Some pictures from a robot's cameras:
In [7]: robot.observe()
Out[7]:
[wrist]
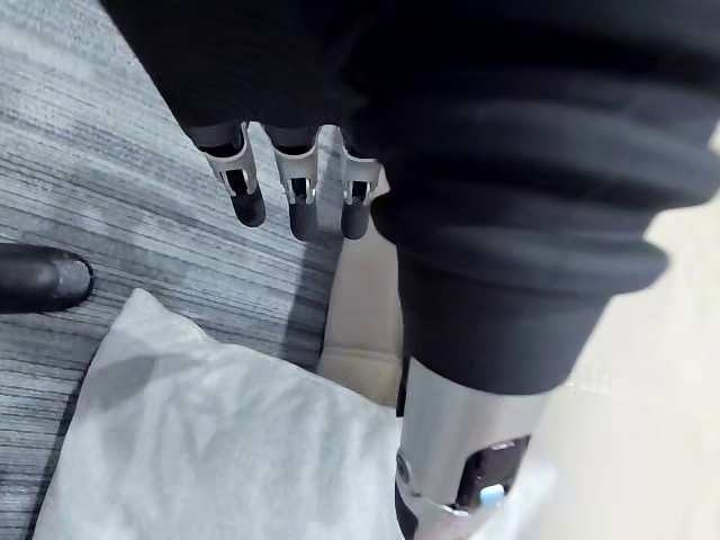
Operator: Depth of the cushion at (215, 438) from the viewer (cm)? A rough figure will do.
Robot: 26
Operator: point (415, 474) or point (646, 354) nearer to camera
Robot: point (415, 474)
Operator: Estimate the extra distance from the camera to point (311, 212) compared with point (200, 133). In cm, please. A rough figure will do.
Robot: 8
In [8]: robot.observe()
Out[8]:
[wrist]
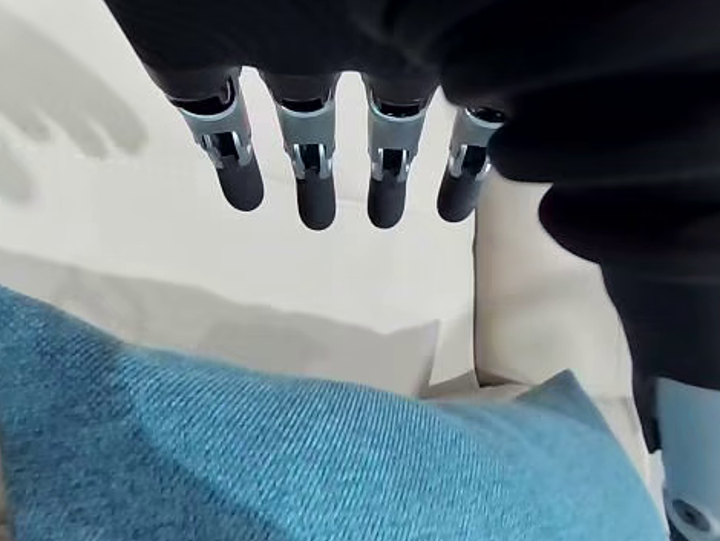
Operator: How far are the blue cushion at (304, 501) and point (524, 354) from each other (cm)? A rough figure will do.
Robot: 40
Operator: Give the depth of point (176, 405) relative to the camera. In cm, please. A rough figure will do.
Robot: 12
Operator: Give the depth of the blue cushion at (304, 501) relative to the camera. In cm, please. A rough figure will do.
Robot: 12
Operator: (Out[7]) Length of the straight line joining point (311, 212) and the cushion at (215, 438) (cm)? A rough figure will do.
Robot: 19
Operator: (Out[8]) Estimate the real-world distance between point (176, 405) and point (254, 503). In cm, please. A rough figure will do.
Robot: 3
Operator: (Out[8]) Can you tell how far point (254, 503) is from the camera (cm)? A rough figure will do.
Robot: 12
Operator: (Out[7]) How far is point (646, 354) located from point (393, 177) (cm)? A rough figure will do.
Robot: 19
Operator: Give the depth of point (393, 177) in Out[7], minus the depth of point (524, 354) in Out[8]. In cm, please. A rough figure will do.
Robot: -41
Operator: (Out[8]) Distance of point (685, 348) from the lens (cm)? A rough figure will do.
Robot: 6
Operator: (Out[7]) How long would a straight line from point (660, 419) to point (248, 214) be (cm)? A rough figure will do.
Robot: 23
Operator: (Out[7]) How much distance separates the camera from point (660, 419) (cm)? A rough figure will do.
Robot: 17
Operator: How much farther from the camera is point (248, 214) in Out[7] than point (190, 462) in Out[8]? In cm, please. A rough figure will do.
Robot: 6
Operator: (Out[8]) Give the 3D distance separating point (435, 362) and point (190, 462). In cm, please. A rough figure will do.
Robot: 33
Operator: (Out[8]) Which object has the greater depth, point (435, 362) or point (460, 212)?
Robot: point (435, 362)
